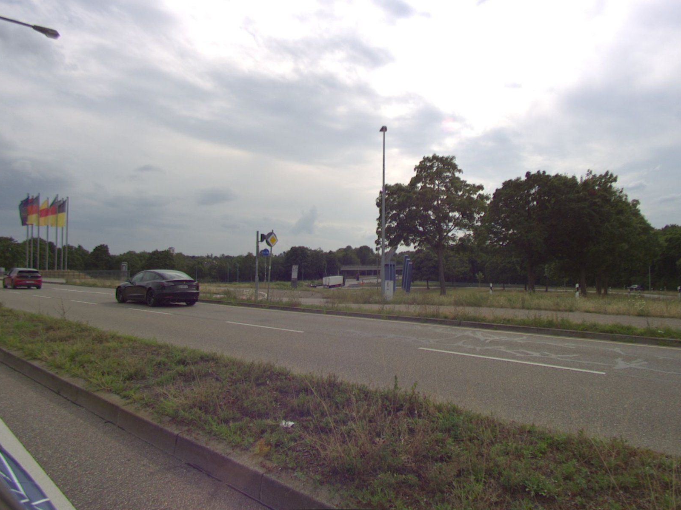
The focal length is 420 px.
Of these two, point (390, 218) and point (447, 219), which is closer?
point (447, 219)

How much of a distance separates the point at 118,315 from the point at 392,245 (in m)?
22.9

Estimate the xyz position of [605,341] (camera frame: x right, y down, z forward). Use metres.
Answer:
(5.78, 1.84, 9.24)

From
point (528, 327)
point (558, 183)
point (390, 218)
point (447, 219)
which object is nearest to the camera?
point (528, 327)

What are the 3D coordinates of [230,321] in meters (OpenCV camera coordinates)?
(-3.05, 1.81, 11.80)

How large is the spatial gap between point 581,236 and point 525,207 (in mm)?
6883

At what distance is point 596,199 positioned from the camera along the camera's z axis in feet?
114

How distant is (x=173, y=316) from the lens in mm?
13162

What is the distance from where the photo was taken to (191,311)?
593 inches

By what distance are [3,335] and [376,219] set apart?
101ft

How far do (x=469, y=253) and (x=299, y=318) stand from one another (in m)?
25.1

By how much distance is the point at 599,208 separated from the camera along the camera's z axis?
34.7m

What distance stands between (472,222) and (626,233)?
19.8 metres

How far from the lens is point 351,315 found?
14.1 meters

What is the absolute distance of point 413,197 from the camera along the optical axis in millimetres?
30719

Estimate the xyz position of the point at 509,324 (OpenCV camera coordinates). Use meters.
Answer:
(4.42, 1.77, 11.12)

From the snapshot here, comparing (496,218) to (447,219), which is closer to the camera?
(447,219)

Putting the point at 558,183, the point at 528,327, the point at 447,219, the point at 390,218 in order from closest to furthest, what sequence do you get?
the point at 528,327
the point at 447,219
the point at 390,218
the point at 558,183

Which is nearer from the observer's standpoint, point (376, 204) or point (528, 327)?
point (528, 327)

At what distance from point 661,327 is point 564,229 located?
27281 millimetres

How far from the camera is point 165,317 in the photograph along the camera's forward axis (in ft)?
41.7

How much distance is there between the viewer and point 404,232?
33.1 m

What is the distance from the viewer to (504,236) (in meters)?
35.7
